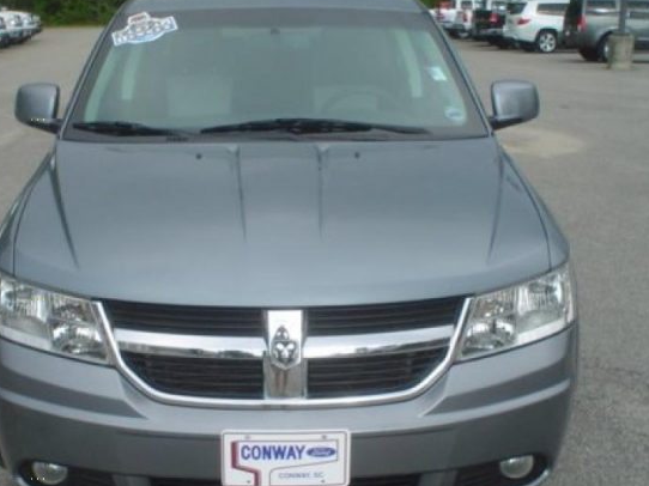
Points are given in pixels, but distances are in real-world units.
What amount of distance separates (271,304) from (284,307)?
4 cm

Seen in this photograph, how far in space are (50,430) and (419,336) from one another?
102 centimetres

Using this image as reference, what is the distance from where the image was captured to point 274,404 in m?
2.69

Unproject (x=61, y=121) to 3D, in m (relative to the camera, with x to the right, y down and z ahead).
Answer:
(-1.07, -0.50, 4.15)

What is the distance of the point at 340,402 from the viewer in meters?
2.71

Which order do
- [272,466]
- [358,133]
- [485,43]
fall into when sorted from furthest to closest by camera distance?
1. [485,43]
2. [358,133]
3. [272,466]

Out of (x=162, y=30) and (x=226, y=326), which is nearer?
(x=226, y=326)

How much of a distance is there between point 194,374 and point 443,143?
1548mm

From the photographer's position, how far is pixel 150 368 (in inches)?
108

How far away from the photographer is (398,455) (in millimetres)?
2694

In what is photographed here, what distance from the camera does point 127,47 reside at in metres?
4.39

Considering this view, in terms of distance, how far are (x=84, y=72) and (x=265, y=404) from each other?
2.10 metres

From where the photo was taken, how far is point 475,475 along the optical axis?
113 inches

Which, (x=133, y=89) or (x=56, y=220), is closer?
(x=56, y=220)

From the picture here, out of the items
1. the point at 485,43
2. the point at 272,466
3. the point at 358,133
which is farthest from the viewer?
the point at 485,43

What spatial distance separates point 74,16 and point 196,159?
6499 centimetres

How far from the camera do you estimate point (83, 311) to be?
2.79 metres

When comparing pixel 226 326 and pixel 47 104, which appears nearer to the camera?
pixel 226 326

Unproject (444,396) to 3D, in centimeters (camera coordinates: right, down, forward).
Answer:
(32, 41, 275)

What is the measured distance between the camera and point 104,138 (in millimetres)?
3858

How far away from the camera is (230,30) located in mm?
4414

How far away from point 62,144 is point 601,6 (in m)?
27.1

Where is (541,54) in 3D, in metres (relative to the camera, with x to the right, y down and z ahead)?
(6.90, -6.00, 33.07)
